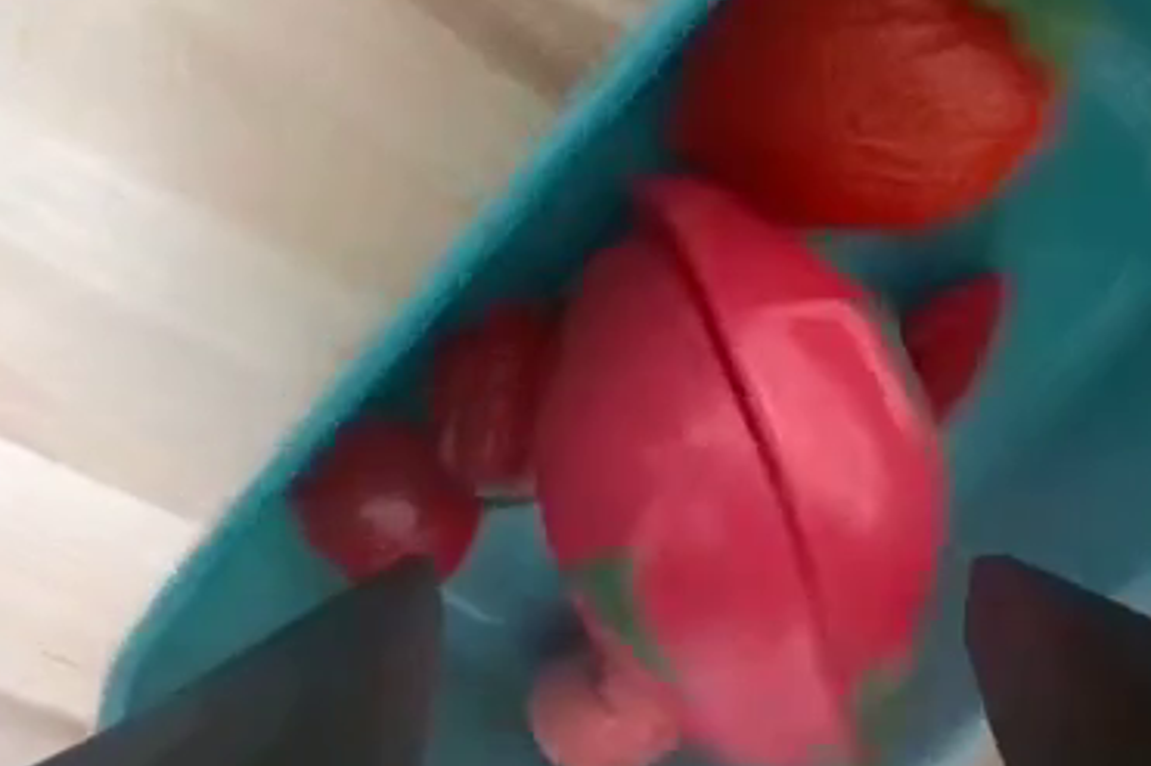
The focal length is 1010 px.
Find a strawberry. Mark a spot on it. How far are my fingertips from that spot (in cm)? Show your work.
Where the fingertips would meet: at (721, 583), depth ≈ 10.9 cm
Strawberry: at (864, 110), depth ≈ 10.6 cm
Ahead = object depth - fingertip depth = 10.6 - 10.9 = -0.3 cm
Right of the fingertips ≈ 1.5 cm
Down from the fingertips ≈ -5.1 cm
Straight-line distance = √(ahead² + right² + down²) = √((-0.3)² + 1.5² + (-5.1)²) = 5.3 cm
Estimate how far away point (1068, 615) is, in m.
0.088
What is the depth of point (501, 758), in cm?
15.1
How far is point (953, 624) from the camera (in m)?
0.156
